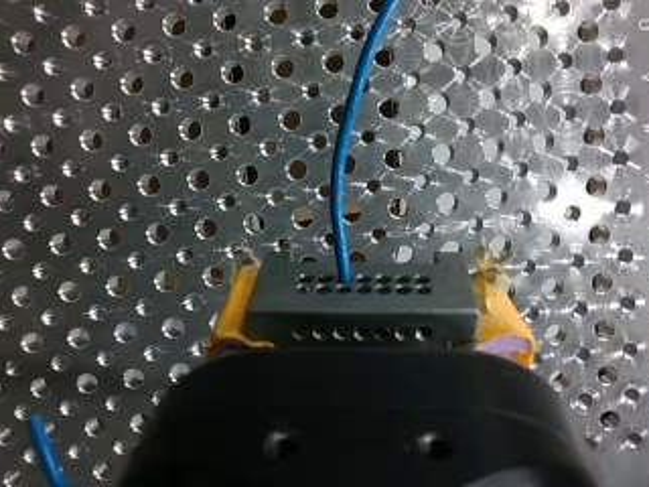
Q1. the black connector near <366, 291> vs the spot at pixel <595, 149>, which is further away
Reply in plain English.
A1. The spot at pixel <595, 149> is the farther one.

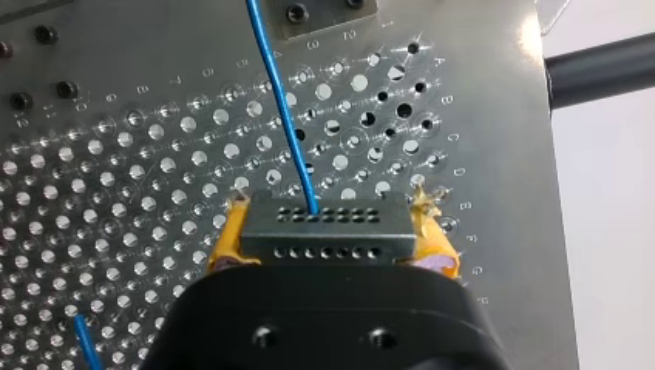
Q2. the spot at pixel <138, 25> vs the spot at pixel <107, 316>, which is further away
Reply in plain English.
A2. The spot at pixel <107, 316> is the farther one.

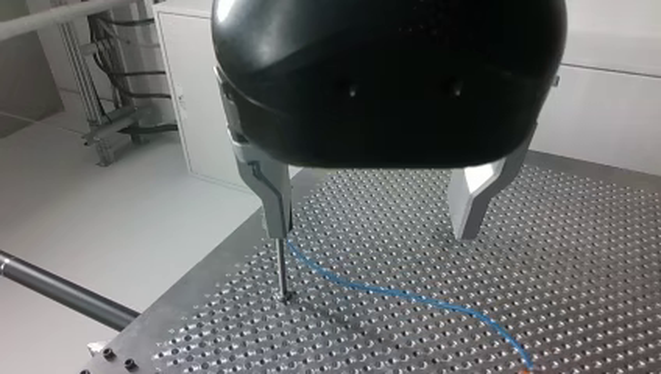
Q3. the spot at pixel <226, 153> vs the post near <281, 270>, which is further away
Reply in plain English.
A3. The spot at pixel <226, 153> is the farther one.

